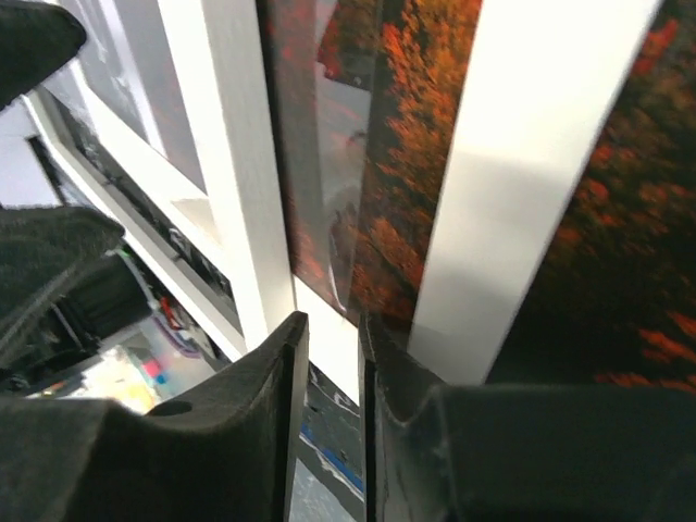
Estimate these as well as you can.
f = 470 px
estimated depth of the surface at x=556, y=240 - 8.6 centimeters
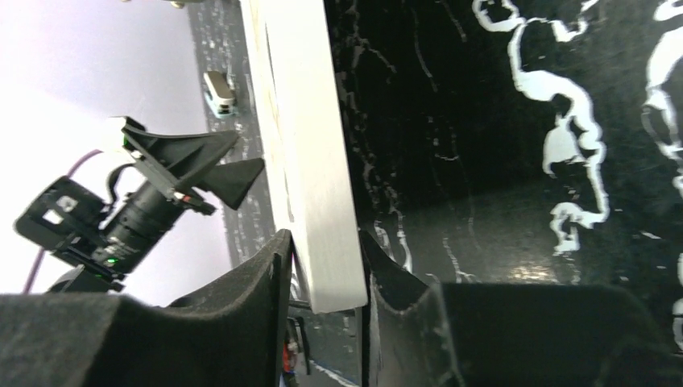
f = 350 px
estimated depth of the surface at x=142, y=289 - 69.2 centimeters
